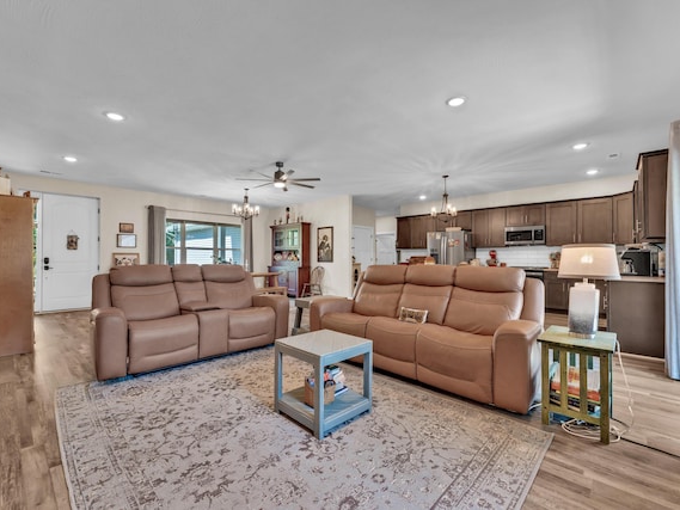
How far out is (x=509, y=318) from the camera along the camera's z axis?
2716 mm

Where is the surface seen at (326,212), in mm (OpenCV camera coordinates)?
(-319, -1031, 7899)

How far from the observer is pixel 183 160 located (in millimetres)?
4860

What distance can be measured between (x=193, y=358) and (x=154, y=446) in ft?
4.56

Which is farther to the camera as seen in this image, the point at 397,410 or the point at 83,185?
the point at 83,185

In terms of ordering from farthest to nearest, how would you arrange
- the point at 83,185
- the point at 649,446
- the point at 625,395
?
the point at 83,185 → the point at 625,395 → the point at 649,446

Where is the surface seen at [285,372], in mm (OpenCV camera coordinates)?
(-519, 1102, 3101)

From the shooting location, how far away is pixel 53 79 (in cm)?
264

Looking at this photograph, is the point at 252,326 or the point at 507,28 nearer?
the point at 507,28

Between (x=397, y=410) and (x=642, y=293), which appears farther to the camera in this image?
(x=642, y=293)

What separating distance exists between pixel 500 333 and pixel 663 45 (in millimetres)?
2217

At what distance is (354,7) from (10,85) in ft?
9.78

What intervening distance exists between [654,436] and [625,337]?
2.06 meters

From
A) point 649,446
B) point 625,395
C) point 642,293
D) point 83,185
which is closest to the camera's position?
point 649,446

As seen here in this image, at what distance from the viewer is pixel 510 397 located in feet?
7.41

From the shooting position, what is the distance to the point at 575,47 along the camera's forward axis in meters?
2.25

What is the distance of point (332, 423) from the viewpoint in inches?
81.0

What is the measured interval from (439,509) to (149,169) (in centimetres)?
576

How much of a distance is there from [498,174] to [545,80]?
3.16m

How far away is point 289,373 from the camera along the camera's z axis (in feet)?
10.1

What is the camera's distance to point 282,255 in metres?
8.99

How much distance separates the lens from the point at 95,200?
21.4ft

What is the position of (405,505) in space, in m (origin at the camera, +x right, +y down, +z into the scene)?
(0.29, 1.11, 1.47)
